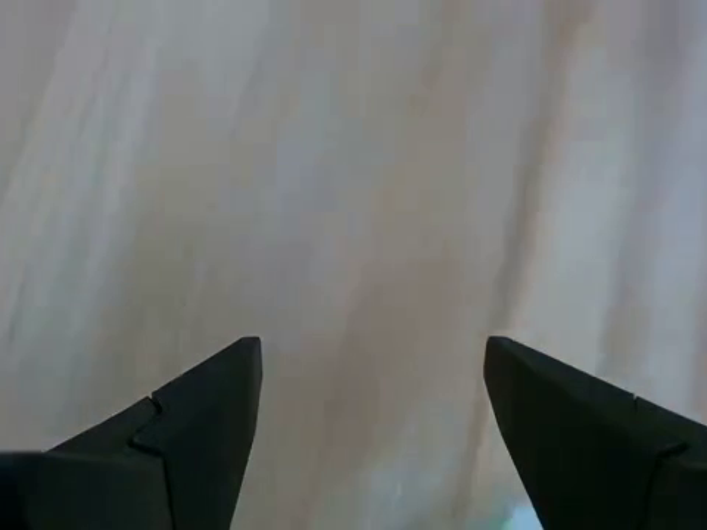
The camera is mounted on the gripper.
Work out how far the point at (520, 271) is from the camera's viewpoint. approximately 167 millimeters
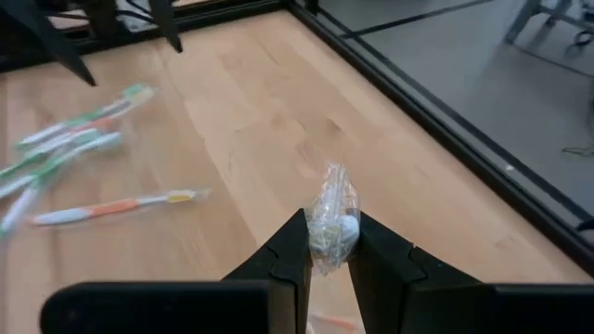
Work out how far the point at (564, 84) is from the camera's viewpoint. approximately 2006 millimeters
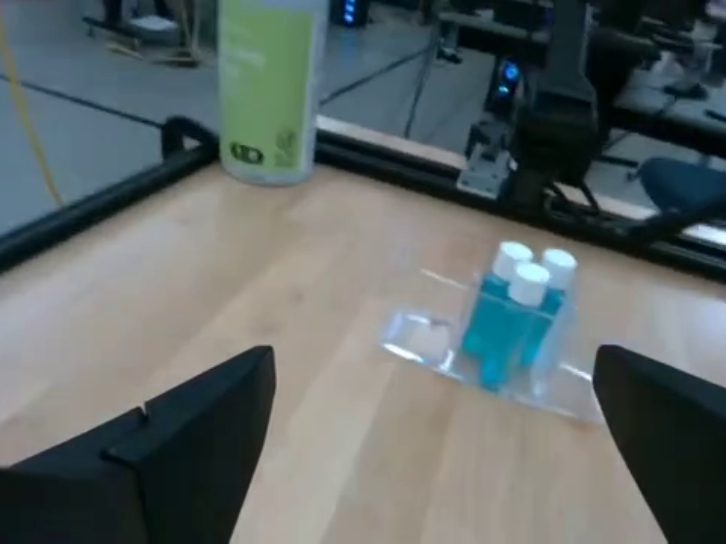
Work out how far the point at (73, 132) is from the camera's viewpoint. approximately 2647 millimeters
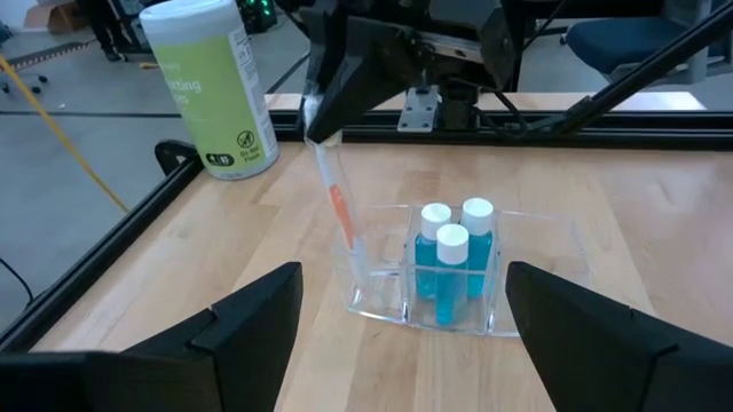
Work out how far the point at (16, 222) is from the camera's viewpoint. approximately 1991 millimeters
